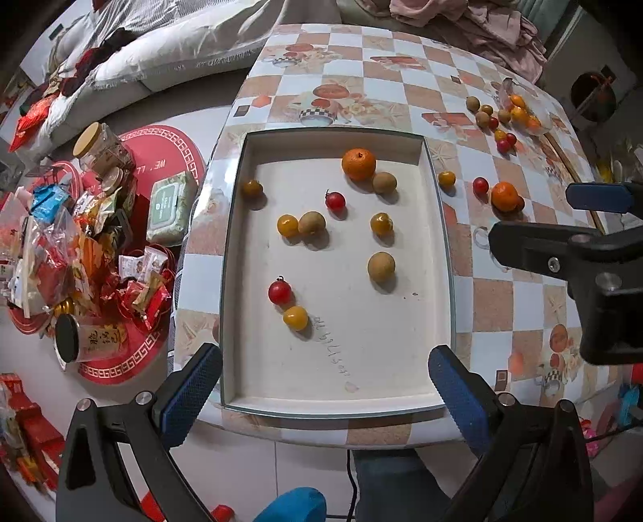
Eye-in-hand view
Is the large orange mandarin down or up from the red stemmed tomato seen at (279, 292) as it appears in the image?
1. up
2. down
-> 1. up
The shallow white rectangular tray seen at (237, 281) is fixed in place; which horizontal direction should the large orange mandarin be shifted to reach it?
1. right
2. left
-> 2. left
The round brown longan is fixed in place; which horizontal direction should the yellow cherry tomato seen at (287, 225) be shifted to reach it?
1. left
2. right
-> 2. right
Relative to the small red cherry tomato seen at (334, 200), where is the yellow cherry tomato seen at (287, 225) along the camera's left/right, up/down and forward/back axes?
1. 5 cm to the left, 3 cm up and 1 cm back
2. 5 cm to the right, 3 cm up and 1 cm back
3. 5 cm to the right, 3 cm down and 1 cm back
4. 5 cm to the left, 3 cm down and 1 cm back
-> 4. 5 cm to the left, 3 cm down and 1 cm back
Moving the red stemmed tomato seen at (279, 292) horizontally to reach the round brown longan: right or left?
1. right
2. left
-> 1. right
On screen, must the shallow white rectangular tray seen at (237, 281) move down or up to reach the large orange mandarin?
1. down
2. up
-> 2. up
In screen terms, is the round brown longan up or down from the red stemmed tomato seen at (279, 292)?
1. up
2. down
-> 1. up
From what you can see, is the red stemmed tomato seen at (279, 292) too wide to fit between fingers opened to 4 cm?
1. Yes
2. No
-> 2. No
